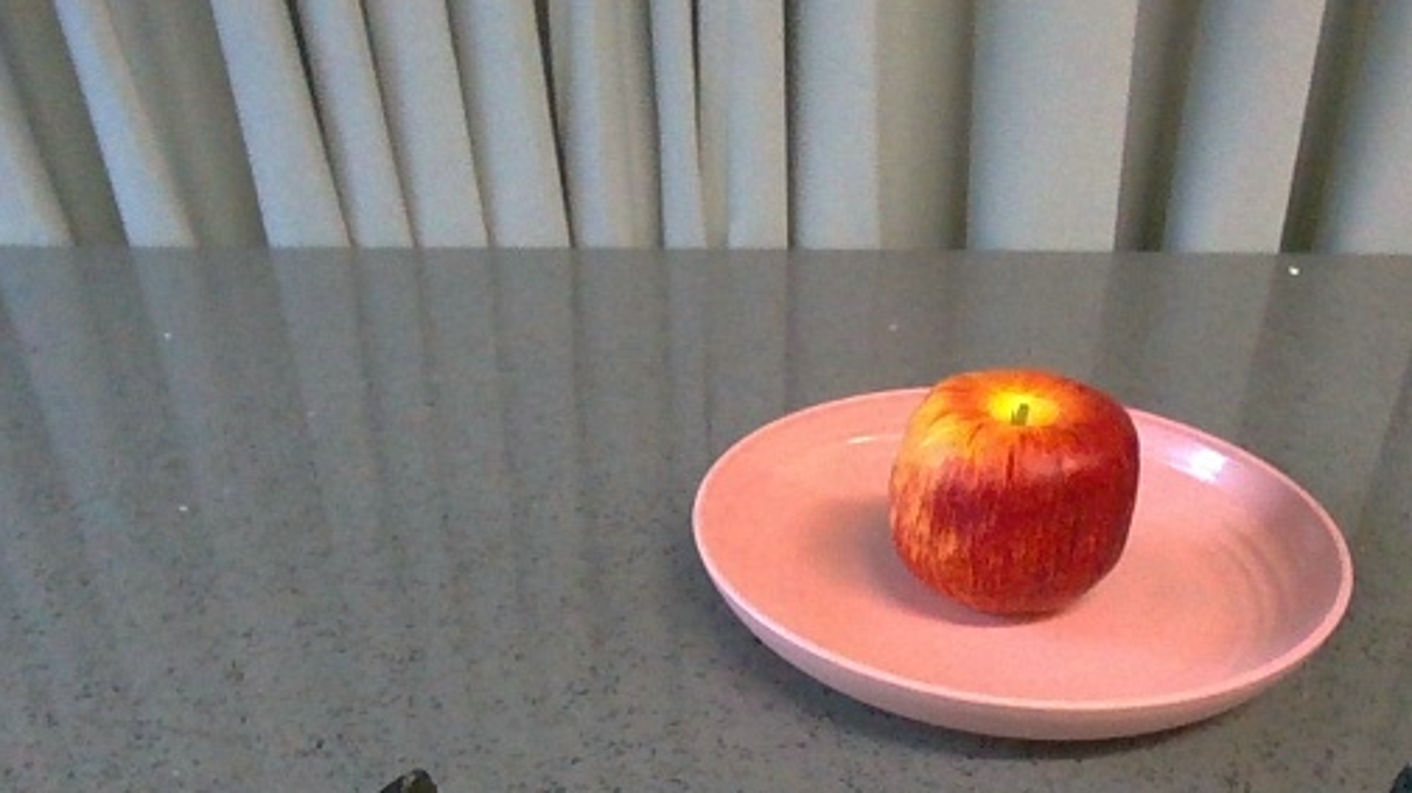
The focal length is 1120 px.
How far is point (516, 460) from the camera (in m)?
0.441
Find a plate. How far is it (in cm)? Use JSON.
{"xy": [1228, 589], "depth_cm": 34.3}
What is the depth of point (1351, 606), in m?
0.352
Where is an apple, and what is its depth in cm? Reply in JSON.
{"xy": [1015, 458], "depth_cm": 29.5}
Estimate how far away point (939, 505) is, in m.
0.303
